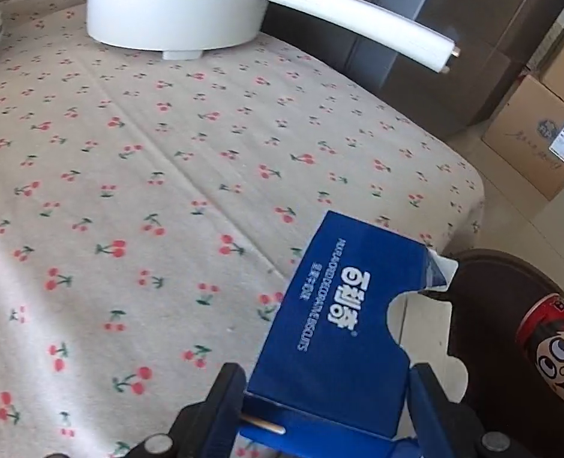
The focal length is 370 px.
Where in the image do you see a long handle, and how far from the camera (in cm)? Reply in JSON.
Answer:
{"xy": [361, 19], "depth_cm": 31.5}

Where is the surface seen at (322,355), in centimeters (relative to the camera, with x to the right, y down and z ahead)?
(1.2, 3.9, 10.8)

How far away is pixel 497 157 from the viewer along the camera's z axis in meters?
1.044

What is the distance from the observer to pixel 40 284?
0.532ft

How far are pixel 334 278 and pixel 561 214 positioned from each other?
4.053ft

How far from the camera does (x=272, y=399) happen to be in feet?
0.314

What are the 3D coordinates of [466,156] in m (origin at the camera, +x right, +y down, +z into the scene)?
(0.524, -0.224, 0.963)

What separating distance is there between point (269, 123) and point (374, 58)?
0.945ft

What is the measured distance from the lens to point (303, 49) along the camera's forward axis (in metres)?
0.577

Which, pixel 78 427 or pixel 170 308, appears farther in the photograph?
pixel 170 308

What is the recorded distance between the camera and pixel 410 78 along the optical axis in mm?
533

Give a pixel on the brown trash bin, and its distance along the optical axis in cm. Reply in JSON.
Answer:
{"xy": [497, 275], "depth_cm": 31.1}

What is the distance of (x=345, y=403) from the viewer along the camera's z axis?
0.095m

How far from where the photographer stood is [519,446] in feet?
0.192

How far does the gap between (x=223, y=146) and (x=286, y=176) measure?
5.3cm

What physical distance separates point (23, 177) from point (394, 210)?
265 mm

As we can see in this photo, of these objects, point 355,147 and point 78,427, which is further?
point 355,147

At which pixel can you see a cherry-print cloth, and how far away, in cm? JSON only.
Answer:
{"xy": [101, 190], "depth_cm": 21.3}

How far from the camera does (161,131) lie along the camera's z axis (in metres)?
0.263

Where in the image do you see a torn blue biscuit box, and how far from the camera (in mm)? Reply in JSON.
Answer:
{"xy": [341, 322], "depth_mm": 118}
